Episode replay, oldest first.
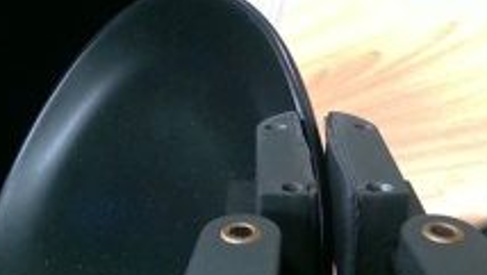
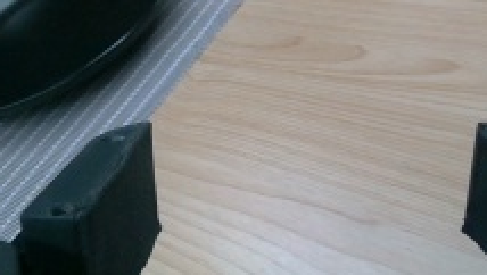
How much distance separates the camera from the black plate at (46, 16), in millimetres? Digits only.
406
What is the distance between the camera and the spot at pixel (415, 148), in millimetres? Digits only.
217
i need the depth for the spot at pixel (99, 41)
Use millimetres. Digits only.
357
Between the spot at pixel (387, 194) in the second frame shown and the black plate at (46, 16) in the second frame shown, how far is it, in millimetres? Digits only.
321
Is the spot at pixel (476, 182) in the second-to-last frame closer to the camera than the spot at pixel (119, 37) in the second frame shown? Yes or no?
Yes
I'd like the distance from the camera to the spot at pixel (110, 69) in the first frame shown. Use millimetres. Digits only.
220
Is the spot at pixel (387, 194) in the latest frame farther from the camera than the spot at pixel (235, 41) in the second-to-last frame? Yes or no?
Yes
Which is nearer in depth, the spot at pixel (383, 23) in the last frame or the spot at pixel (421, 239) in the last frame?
spot at pixel (421, 239) in the last frame
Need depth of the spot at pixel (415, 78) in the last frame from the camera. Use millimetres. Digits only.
242
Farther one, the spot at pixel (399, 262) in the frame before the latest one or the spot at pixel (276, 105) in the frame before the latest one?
spot at pixel (276, 105) in the frame before the latest one
